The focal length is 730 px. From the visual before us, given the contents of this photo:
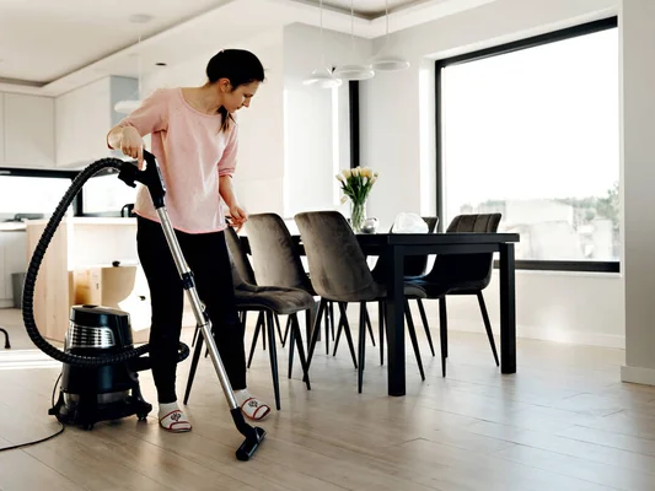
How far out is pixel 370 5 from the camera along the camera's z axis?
18.4ft

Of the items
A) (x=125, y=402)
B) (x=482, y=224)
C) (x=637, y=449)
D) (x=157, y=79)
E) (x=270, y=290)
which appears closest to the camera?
(x=637, y=449)

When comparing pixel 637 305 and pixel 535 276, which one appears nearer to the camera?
pixel 637 305

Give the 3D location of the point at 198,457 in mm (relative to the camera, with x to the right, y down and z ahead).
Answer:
(-401, 659, 2275)

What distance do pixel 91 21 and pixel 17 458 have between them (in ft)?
14.7

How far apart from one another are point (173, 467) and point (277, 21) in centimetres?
420

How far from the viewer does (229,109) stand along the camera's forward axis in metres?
2.56

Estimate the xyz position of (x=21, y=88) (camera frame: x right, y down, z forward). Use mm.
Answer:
(-3423, -1753, 8230)

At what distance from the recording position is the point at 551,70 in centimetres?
514

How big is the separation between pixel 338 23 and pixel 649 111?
3.06m

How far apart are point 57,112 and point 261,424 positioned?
6990 millimetres

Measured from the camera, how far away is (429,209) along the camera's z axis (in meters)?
5.87

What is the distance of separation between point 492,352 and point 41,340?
2.85 m

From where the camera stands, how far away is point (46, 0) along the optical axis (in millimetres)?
5428

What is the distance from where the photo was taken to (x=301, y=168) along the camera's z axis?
19.2ft

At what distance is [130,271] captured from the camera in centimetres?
505

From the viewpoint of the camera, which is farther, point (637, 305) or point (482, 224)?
point (482, 224)

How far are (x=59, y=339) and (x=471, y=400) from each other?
126 inches

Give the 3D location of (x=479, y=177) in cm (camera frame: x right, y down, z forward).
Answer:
(119, -53, 566)

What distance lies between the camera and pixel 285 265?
3.59 meters

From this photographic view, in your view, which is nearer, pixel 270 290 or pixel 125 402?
pixel 125 402

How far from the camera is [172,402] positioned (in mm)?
2661

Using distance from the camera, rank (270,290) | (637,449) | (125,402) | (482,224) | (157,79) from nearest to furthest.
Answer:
(637,449), (125,402), (270,290), (482,224), (157,79)
